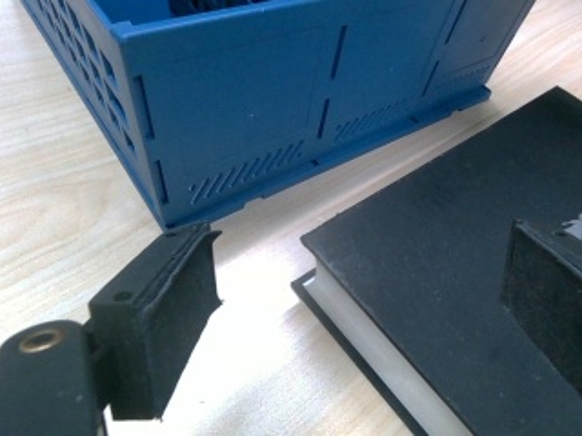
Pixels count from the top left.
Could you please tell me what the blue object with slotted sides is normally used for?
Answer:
It looks like a plastic crate or basket, which is normally used for storing and carrying things.
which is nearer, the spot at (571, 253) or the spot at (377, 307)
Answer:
the spot at (571, 253)
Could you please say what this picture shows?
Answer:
The picture shows a blue plastic crate and a black-covered book on a light wooden surface, with black gripper fingers at the edges.
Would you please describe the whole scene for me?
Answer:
A blue plastic crate with slotted sides stands on a light wood-grain surface at the top of the view. A thick book with a plain black cover lies flat at the right. Black gripper fingers reach in from the left and right edges, with one of them over the book.
